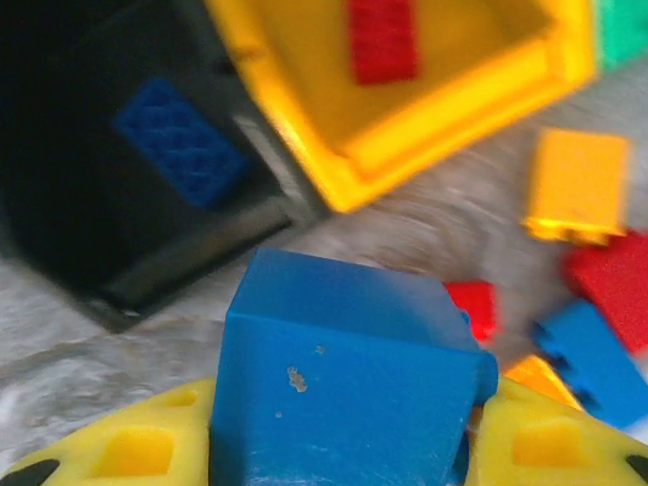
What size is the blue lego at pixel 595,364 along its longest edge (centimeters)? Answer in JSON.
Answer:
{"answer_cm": 4.8}
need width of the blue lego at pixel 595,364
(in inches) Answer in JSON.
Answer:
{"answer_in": 1.0}
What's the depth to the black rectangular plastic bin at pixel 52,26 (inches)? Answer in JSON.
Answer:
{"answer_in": 10.2}
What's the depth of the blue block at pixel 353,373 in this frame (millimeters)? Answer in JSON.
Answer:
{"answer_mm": 68}
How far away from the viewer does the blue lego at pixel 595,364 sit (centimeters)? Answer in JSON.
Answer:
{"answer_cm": 18.2}
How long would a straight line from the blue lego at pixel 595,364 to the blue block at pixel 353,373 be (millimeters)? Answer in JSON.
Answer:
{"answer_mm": 154}
